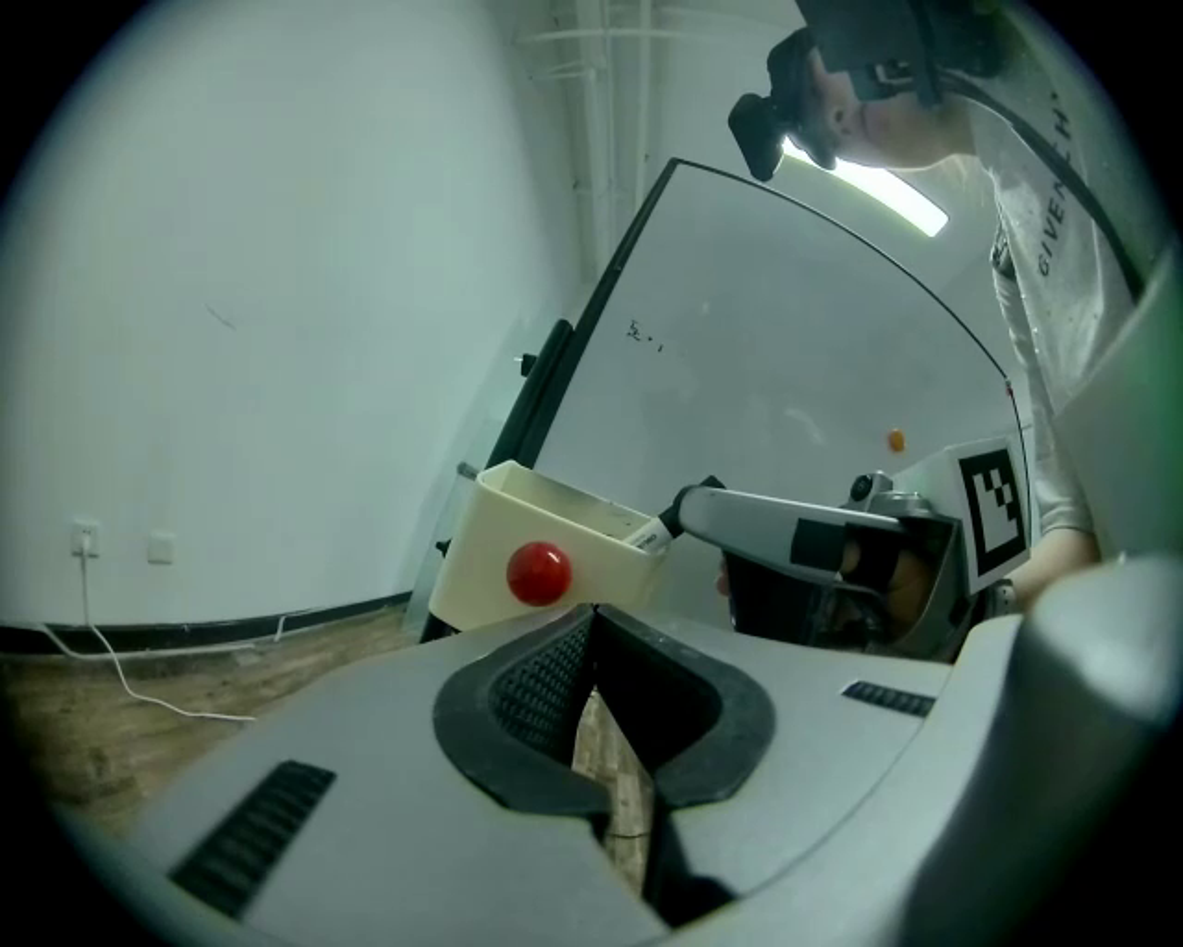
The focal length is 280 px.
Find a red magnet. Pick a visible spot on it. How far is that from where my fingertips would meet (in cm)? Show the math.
Where the fingertips would meet: at (609, 600), depth ≈ 11.0 cm
Red magnet: at (538, 574), depth ≈ 12.2 cm
Forward = object depth - fingertip depth = 12.2 - 11.0 = 1.2 cm
Right of the fingertips ≈ -3.1 cm
Down from the fingertips ≈ -0.7 cm
Straight-line distance = √(forward² + right² + down²) = √(1.2² + (-3.1)² + (-0.7)²) = 3.4 cm
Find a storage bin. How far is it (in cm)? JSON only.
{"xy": [485, 548], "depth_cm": 14.2}
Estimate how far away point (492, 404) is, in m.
1.957
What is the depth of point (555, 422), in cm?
26.7
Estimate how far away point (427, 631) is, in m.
0.215
